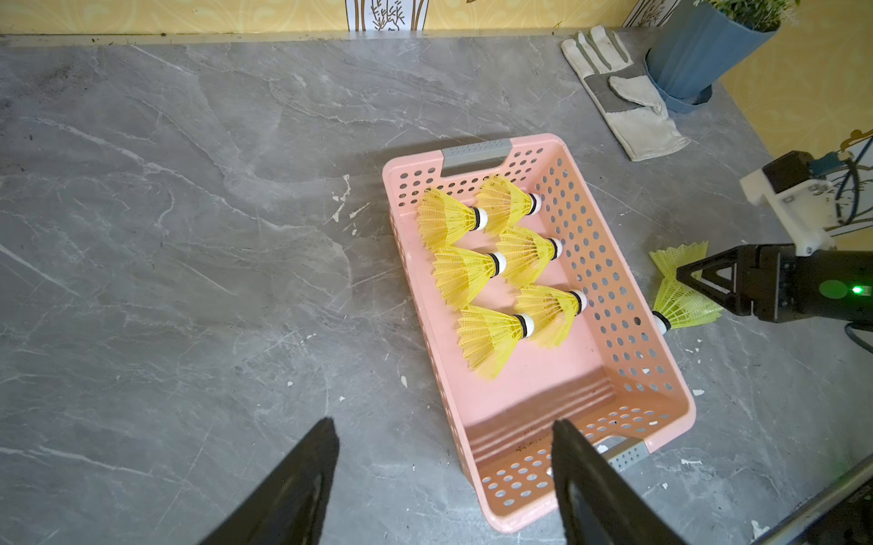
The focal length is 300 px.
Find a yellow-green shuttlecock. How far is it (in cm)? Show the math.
Location: (550, 305)
Edge pixels: (546, 347), (553, 288)
Apparent size = √((553 - 546)² + (347 - 288)²) = 59 px
Physical size ≈ 6.0 cm
Depth = focal length · physical size / apparent size = 300 · 6.0 / 59 = 30.5 cm
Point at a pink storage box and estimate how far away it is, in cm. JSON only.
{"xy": [607, 381], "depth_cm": 34.6}
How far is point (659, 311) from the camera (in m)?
0.376
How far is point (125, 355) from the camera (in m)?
0.267
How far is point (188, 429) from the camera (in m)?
0.259
